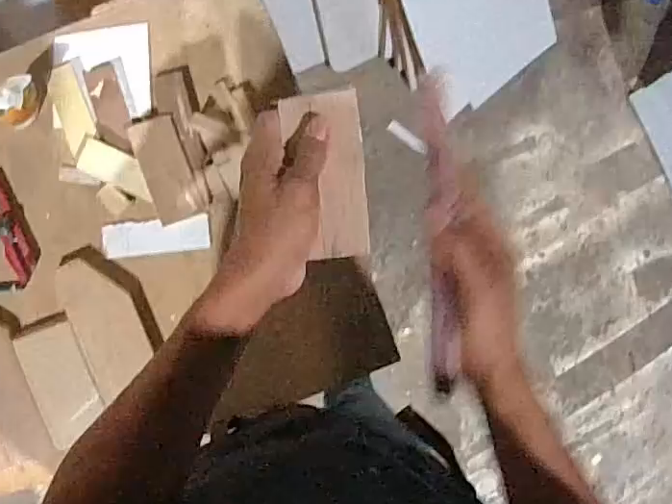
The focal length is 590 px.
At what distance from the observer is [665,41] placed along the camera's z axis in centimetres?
176.6

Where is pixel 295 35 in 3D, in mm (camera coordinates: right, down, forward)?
(-97, -545, 1424)

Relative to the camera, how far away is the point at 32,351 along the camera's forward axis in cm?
60.3

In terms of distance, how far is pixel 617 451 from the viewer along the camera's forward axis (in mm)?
1554

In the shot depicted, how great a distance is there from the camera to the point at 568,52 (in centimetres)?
164.8

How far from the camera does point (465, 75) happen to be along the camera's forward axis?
4.882ft

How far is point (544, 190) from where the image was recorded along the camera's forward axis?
5.173 ft

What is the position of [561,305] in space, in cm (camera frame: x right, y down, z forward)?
(61.9, 14.9, 153.8)

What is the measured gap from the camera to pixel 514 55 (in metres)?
1.515

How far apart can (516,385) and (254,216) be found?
213 millimetres

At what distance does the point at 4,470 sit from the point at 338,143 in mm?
529

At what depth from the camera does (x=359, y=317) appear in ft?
2.200

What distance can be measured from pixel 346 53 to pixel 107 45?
91.7 centimetres

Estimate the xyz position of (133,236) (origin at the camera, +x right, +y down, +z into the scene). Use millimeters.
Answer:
(-228, -17, 643)

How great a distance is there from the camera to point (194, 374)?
38.1 cm
